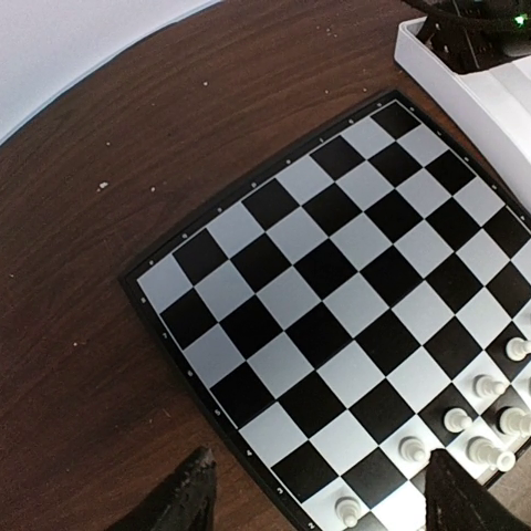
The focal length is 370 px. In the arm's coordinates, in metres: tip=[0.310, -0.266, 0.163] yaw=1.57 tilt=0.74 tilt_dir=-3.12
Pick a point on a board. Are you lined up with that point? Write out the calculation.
Board: pixel (331, 304)
Going straight down, the gripper lands at: (324, 427)
Gap right in the image ≈ 0.003 m
Gap up in the image ≈ 0.080 m
Image right, in the arm's axes = (cos(yaw), sin(yaw)) = (cos(1.57), sin(1.57)) = (0.001, 1.000)
Image up, in the arm's axes = (-sin(yaw), cos(yaw)) = (-1.000, 0.001)
Move = gap right × image right + gap up × image up = 0.003 × (0.001, 1.000) + 0.080 × (-1.000, 0.001) = (-0.080, 0.003) m
Target = tip + move = (0.310, -0.266) + (-0.080, 0.003) = (0.230, -0.263) m
Distance to move = √((-0.080)² + 0.003²) = 0.080 m
Lined up (within 0.02 m)? 0.080 ≥ 0.02, so no
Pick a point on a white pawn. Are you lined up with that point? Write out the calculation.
White pawn: pixel (482, 453)
Going straight down, the gripper lands at: (324, 427)
Gap right in the image ≈ 0.101 m
Gap up in the image ≈ -0.021 m
Image right, in the arm's axes = (cos(yaw), sin(yaw)) = (cos(1.57), sin(1.57)) = (0.001, 1.000)
Image up, in the arm's axes = (-sin(yaw), cos(yaw)) = (-1.000, 0.001)
Move = gap right × image right + gap up × image up = 0.101 × (0.001, 1.000) + (-0.021) × (-1.000, 0.001) = (0.021, 0.101) m
Target = tip + move = (0.310, -0.266) + (0.021, 0.101) = (0.331, -0.165) m
Distance to move = √(0.021² + 0.101²) = 0.103 m
Lined up (within 0.02 m)? 0.103 ≥ 0.02, so no
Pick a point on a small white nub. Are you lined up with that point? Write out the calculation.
Small white nub: pixel (518, 349)
Going straight down, the gripper lands at: (324, 427)
Gap right in the image ≈ 0.130 m
Gap up in the image ≈ 0.046 m
Image right, in the arm's axes = (cos(yaw), sin(yaw)) = (cos(1.57), sin(1.57)) = (0.001, 1.000)
Image up, in the arm's axes = (-sin(yaw), cos(yaw)) = (-1.000, 0.001)
Move = gap right × image right + gap up × image up = 0.130 × (0.001, 1.000) + 0.046 × (-1.000, 0.001) = (-0.046, 0.130) m
Target = tip + move = (0.310, -0.266) + (-0.046, 0.130) = (0.264, -0.136) m
Distance to move = √((-0.046)² + 0.130²) = 0.138 m
Lined up (within 0.02 m)? 0.138 ≥ 0.02, so no
